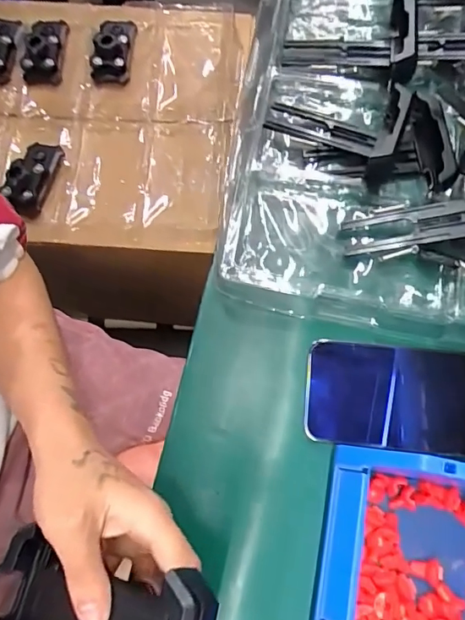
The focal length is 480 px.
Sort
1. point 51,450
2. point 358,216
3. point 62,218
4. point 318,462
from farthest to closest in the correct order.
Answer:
point 62,218 → point 358,216 → point 318,462 → point 51,450

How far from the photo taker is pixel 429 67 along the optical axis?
1.451 feet

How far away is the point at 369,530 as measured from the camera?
0.33 metres

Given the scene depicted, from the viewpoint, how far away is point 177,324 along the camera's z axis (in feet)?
3.20

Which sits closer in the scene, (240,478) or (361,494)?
(361,494)

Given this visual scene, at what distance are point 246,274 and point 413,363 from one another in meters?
0.14

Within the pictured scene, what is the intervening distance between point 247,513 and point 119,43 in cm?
64.3

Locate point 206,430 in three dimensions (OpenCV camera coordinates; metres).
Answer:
(-0.020, 0.093, 0.369)

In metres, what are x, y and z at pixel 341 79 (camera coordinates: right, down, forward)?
(0.098, -0.206, 0.426)

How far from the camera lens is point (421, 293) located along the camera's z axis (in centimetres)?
39.4

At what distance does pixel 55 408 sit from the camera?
328 mm

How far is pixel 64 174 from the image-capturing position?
0.63 m

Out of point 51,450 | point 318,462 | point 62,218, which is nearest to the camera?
point 51,450

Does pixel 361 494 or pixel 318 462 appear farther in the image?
pixel 318 462

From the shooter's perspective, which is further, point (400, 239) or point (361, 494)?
point (400, 239)

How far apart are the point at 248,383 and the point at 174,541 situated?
0.13m

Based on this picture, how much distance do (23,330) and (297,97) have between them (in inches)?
12.59

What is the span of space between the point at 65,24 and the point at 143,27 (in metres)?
0.11

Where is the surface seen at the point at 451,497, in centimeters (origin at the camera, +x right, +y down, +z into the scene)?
(15.3, 13.2, 33.3)

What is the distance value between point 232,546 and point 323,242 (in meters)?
0.25

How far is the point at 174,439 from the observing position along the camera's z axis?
1.206ft

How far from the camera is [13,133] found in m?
0.67

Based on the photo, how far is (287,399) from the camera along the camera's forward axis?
365mm
